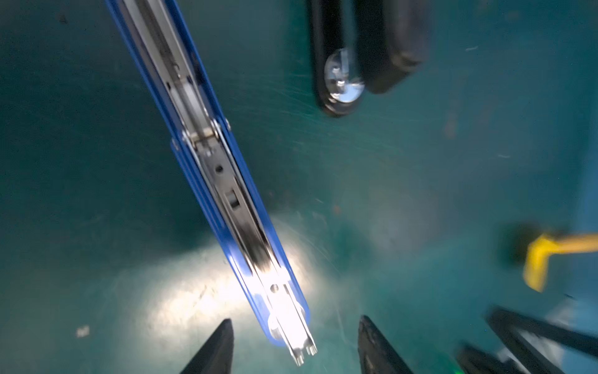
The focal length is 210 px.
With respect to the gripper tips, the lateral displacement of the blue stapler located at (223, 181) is 1.3 inches to the left.
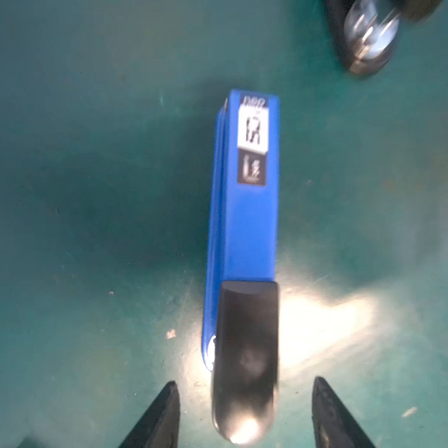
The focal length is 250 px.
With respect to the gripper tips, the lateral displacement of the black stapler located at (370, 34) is 2.9 inches to the right.
